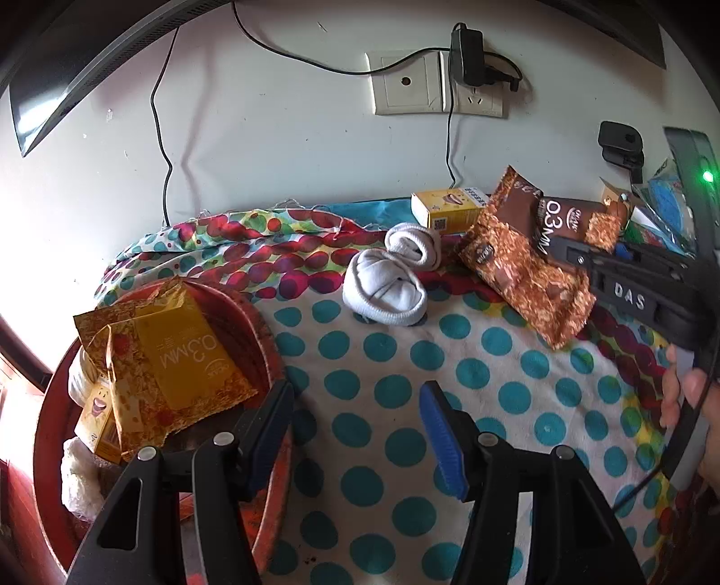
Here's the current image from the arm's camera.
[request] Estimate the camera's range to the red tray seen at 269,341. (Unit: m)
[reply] 0.167 m
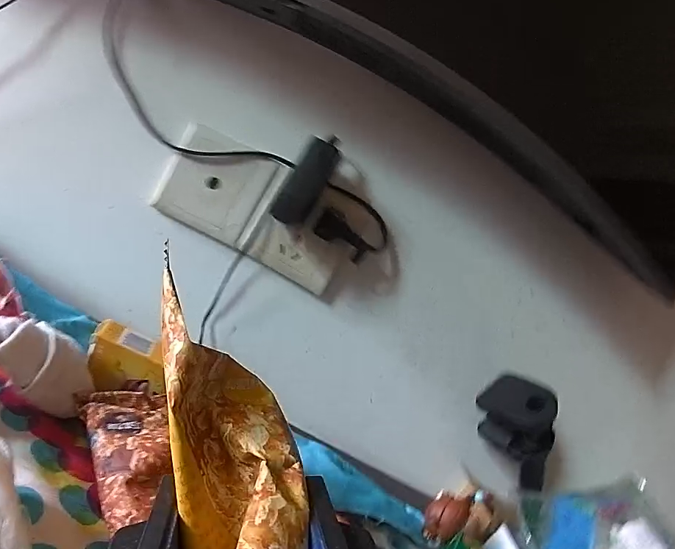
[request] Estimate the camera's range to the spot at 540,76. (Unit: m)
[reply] 0.301 m
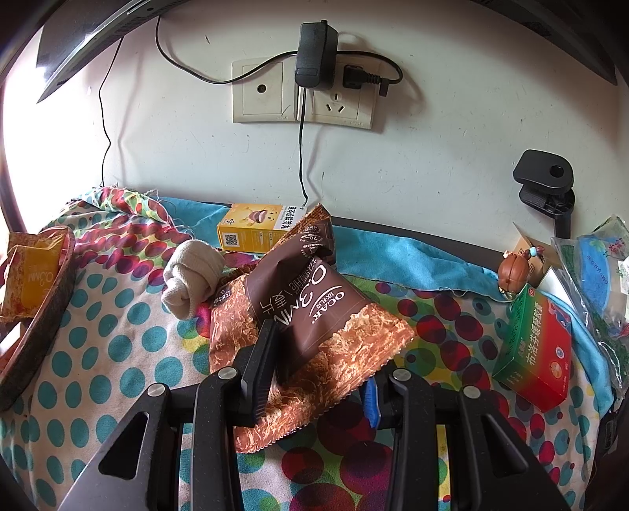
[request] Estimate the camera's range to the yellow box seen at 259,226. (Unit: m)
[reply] 0.221 m
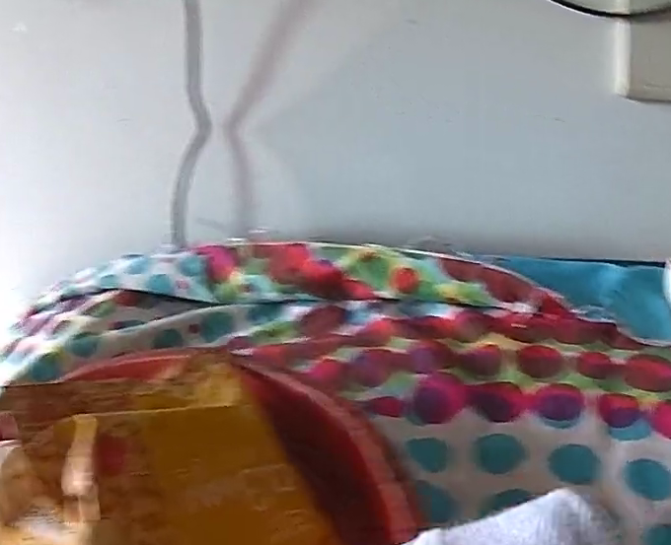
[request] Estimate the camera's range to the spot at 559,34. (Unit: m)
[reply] 0.345 m
